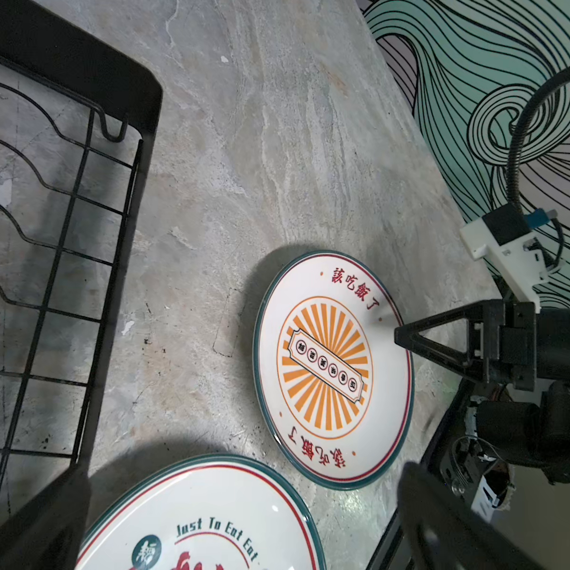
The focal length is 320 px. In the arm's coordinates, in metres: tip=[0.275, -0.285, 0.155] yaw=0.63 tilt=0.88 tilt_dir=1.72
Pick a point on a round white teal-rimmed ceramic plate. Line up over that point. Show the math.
Round white teal-rimmed ceramic plate: pixel (217, 513)
Going straight down, the gripper lands at: (141, 425)
Error right in the picture ≈ 0.056 m
Error up in the picture ≈ -0.057 m
Picture right, in the arm's axes = (cos(yaw), sin(yaw)) = (cos(0.63), sin(0.63)) = (0.808, 0.589)
Picture up, in the arm's axes = (-sin(yaw), cos(yaw)) = (-0.589, 0.808)
Move = error right × picture right + error up × picture up = 0.056 × (0.808, 0.589) + (-0.057) × (-0.589, 0.808) = (0.079, -0.013) m
Goal = tip + move = (0.275, -0.285) + (0.079, -0.013) = (0.354, -0.298) m
Length of the move = √(0.079² + (-0.013)²) = 0.080 m
Lined up already (within 0.02 m)? 0.080 ≥ 0.02, so no
